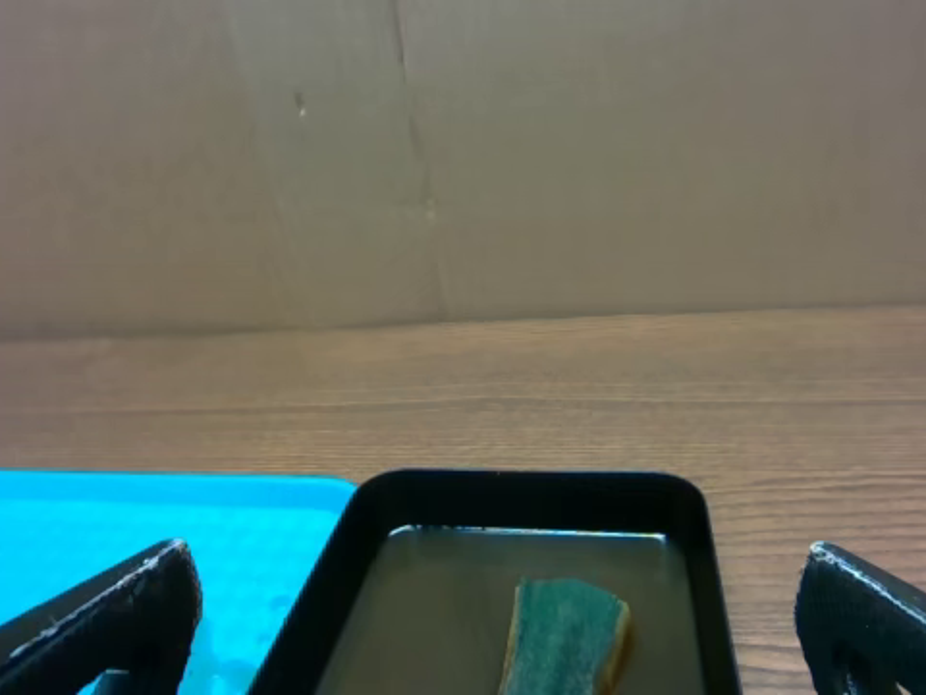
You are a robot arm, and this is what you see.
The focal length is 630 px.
Tell the distance of the fingers tips to the sponge seen at (570, 618). In m, please. Tell me briefly.
The straight-line distance between the gripper tips and the sponge seen at (570, 618) is 0.20 meters.

